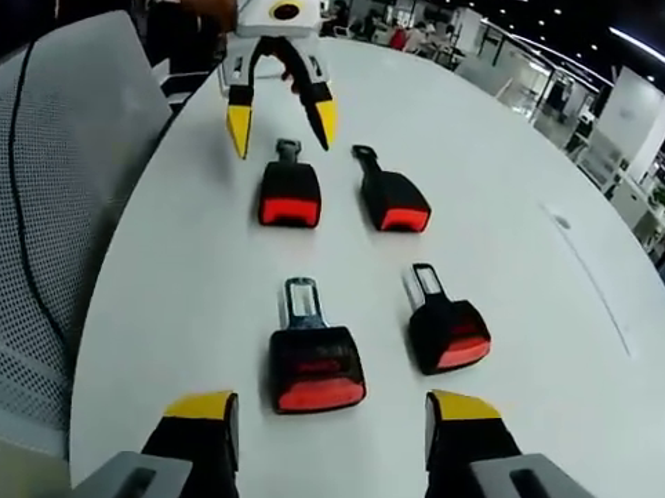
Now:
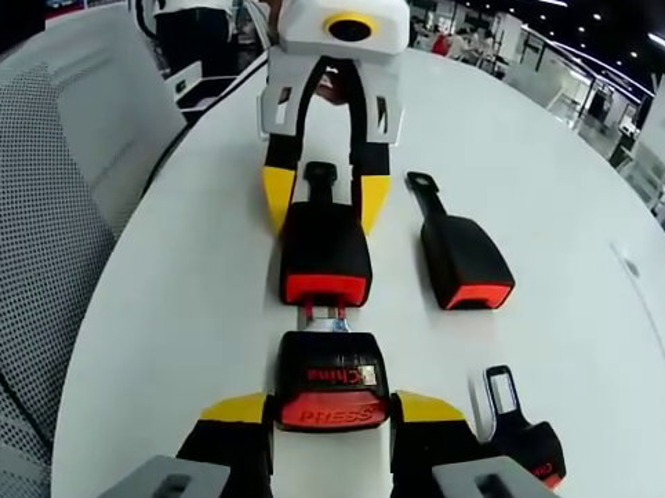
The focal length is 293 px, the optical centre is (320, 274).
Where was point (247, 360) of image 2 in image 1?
[241, 261]
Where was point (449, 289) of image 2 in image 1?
[381, 214]
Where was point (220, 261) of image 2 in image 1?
[215, 203]
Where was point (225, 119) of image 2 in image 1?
[203, 105]
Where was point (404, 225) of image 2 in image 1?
[350, 182]
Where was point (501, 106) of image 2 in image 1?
[445, 93]
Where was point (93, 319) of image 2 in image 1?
[115, 247]
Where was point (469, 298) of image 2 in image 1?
[397, 220]
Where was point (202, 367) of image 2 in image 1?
[208, 268]
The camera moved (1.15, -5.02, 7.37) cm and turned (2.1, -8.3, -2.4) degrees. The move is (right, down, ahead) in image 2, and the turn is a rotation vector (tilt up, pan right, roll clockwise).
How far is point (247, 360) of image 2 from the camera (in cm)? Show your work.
In image 1: (241, 261)
Lens distortion: small
Without the rotation = (241, 261) rotated by (-2.1, 8.3, 2.4) degrees = (286, 270)
Parallax in y = 270 - 360 = -90 px
Pixels from centre = 270 - 274 = -4 px
Depth = (focal length * move down - pixels from centre * move ahead) / parallax = (293 * (-5.02) - (-4) * 7.37) / (-90) = (-1470.86 - (-29.48)) / (-90) = -1441.38 / (-90) = 16.0 cm
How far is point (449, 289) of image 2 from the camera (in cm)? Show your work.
In image 1: (381, 214)
Lens distortion: too large to triangulate
Depth ≈ 17.1 cm
